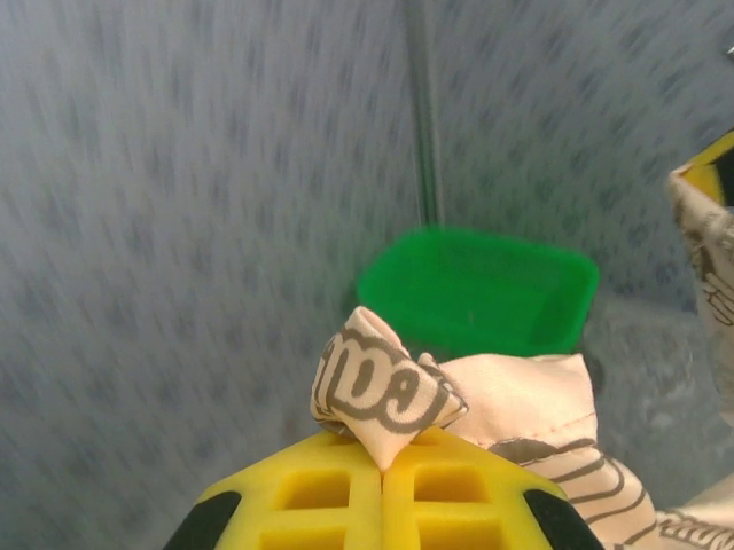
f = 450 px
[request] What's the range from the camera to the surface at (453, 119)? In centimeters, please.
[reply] 88.8
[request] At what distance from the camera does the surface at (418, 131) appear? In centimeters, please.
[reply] 91.8
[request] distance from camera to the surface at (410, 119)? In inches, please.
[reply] 35.3
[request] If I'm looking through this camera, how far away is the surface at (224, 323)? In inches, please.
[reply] 24.8
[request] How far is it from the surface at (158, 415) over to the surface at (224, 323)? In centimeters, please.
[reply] 14.2
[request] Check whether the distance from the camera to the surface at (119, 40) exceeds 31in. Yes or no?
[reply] no
